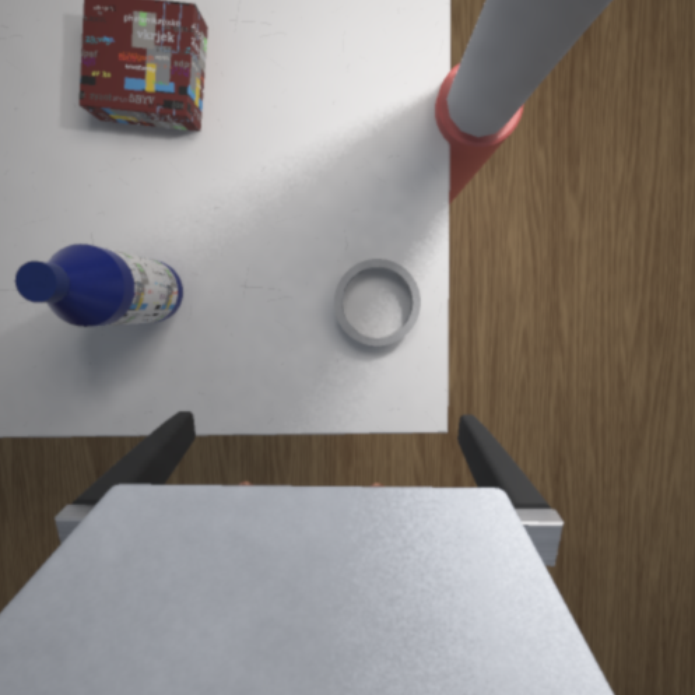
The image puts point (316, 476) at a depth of 49.1 inches.
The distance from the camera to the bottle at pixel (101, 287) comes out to 13.4 inches.
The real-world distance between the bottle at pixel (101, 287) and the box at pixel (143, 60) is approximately 9.7 inches.
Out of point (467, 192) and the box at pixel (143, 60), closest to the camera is the box at pixel (143, 60).
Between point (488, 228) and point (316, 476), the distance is 34.6 inches.
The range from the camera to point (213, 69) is 17.6 inches.
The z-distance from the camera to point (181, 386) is 18.9 inches.
